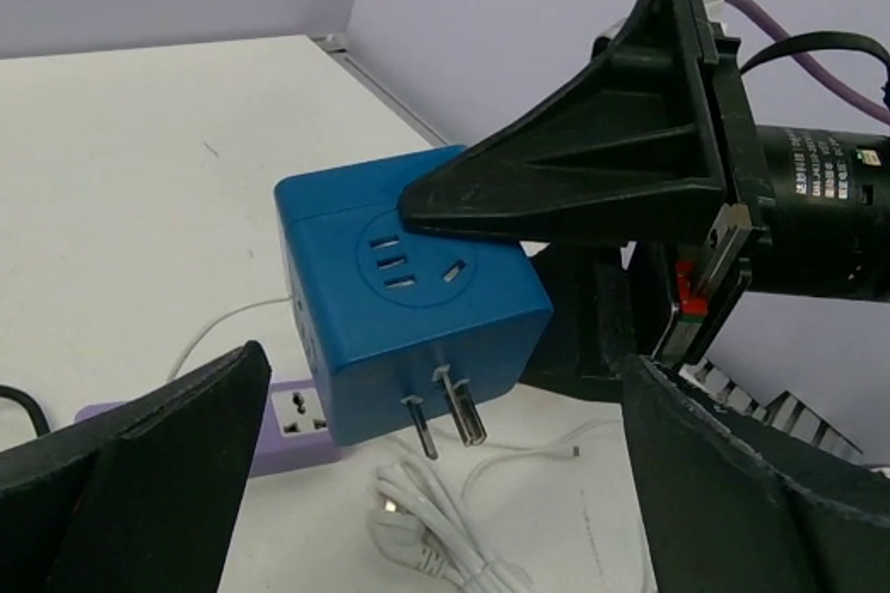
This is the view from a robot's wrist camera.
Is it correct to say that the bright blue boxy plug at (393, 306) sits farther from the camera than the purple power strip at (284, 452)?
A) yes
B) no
B

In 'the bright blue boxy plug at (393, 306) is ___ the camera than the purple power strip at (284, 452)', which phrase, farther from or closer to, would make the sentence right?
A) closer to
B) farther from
A

